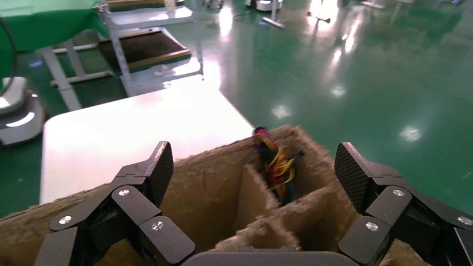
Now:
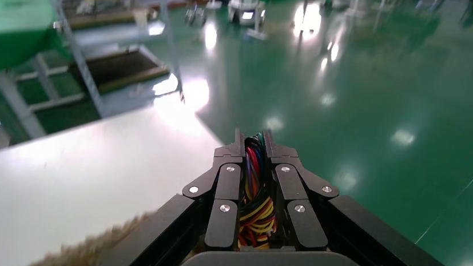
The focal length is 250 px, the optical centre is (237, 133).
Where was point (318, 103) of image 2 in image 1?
[328, 92]
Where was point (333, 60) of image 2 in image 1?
[347, 52]
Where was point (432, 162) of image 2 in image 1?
[432, 154]
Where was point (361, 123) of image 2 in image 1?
[368, 114]
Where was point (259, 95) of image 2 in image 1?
[273, 81]
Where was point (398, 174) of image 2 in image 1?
[399, 163]
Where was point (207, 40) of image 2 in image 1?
[223, 24]
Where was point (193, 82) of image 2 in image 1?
[211, 65]
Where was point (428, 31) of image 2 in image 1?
[446, 27]
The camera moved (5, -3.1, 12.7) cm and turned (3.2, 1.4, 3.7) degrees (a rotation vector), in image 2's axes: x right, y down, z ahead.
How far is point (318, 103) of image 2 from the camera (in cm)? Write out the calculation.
Match in image 1: (328, 92)
Lens distortion: small
Corrected for the turn = (328, 92) rotated by (-3.2, -1.4, -3.7) degrees = (318, 101)
Disparity in y = 101 − 103 = -2 px, too small to triangulate
Depth by eye ≈ 222.6 cm
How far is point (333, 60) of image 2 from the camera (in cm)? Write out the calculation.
Match in image 1: (347, 52)
Lens distortion: small
Corrected for the turn = (347, 52) rotated by (-3.2, -1.4, -3.7) degrees = (333, 61)
Disparity in y = 61 − 60 = 1 px, too small to triangulate
Depth by eye ≈ 294.9 cm
